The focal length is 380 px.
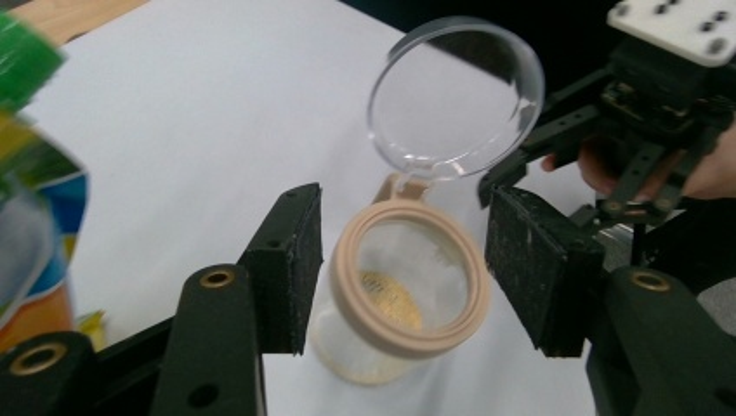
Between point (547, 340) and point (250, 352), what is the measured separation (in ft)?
0.189

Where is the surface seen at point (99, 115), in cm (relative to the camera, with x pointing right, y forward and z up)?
(-20.7, 28.8, 7.2)

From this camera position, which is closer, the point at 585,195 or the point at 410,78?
the point at 410,78

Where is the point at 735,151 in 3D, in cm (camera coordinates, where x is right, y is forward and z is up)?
(23.4, 23.9, 3.6)

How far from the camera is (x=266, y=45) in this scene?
1.261ft

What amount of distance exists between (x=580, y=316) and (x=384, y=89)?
0.401ft

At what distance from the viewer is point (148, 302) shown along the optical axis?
0.744 ft

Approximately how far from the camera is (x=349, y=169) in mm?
327

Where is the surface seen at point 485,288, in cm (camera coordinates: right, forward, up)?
(5.9, 18.8, -4.0)

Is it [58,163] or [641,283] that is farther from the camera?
[58,163]

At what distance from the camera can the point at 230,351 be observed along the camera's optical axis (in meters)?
0.054

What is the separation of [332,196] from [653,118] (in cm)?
21.5

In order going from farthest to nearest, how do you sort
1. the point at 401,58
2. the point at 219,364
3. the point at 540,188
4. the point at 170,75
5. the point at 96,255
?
the point at 540,188
the point at 170,75
the point at 96,255
the point at 401,58
the point at 219,364

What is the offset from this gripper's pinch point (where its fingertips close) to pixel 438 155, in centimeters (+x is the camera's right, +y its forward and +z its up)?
(2.7, 8.4, 3.0)

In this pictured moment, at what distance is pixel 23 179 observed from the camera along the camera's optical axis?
0.338 ft

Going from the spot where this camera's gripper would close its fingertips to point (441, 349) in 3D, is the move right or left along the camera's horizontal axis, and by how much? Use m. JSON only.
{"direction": "right", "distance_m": 0.023}

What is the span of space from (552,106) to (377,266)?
0.161 metres

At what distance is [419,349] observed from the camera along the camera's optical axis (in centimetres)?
16.3

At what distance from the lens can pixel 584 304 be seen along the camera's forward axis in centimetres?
7.2

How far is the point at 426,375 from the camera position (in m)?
0.249

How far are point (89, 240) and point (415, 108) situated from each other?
0.715ft

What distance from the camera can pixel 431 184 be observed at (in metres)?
0.206

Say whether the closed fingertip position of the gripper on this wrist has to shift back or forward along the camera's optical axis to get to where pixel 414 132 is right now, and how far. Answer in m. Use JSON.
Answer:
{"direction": "forward", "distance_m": 0.075}

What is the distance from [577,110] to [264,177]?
8.91 inches

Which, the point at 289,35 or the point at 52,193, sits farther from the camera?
the point at 289,35

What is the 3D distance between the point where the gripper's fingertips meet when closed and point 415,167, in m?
0.089

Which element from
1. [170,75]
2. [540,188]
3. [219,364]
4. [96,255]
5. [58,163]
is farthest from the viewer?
[540,188]
